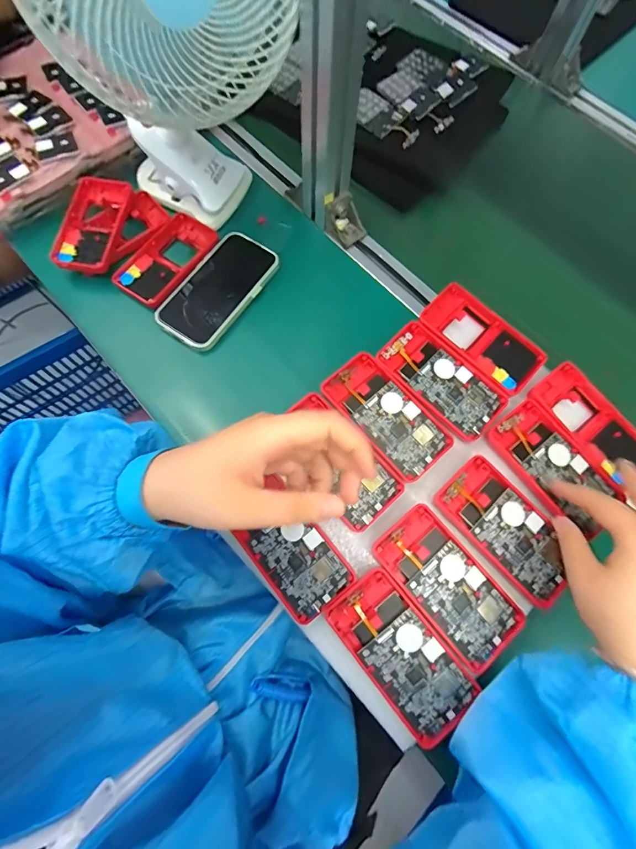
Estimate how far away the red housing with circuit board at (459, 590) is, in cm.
31.5
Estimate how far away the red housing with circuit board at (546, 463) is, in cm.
35.4
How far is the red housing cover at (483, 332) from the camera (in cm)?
39.2
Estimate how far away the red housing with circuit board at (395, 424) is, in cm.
36.2
